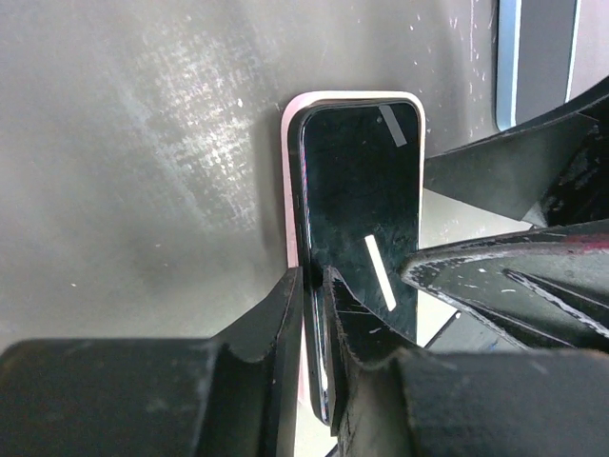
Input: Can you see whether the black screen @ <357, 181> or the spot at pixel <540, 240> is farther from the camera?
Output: black screen @ <357, 181>
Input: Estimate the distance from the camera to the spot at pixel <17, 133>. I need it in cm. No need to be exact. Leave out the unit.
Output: 10
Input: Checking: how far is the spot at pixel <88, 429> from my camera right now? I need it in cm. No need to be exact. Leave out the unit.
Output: 3
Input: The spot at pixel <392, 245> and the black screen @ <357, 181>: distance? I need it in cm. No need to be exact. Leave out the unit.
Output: 4
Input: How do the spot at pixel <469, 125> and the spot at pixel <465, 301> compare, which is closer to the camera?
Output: spot at pixel <465, 301>
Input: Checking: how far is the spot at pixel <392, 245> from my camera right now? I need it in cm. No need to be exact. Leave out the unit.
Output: 18
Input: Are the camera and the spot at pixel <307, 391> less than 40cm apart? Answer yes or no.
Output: yes
